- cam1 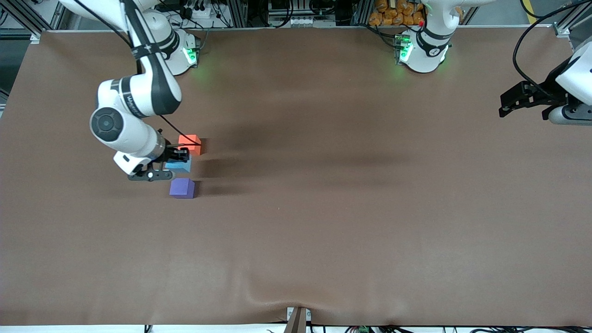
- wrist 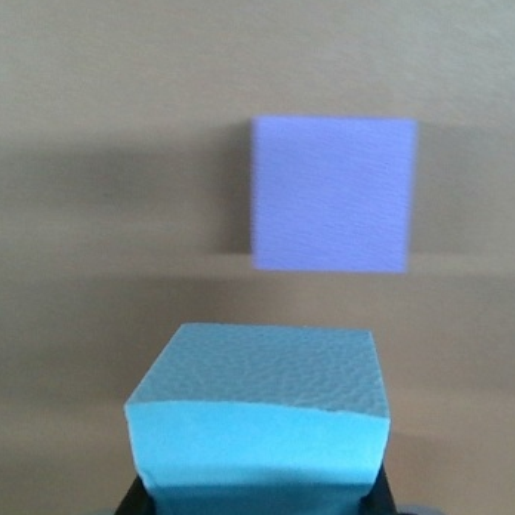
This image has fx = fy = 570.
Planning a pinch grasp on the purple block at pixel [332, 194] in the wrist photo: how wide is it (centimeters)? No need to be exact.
6cm.

